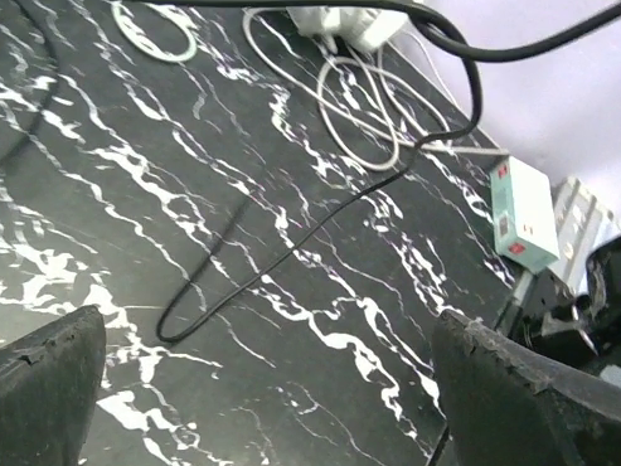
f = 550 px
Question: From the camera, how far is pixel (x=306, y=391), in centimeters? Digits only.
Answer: 37.2

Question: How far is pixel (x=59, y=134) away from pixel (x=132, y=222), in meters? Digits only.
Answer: 0.084

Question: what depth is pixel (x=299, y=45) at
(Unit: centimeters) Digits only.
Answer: 58.0

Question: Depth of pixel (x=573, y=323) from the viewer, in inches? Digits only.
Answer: 18.1

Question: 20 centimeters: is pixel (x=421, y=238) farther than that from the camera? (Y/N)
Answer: Y.

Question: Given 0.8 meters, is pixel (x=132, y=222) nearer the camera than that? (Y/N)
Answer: Y.

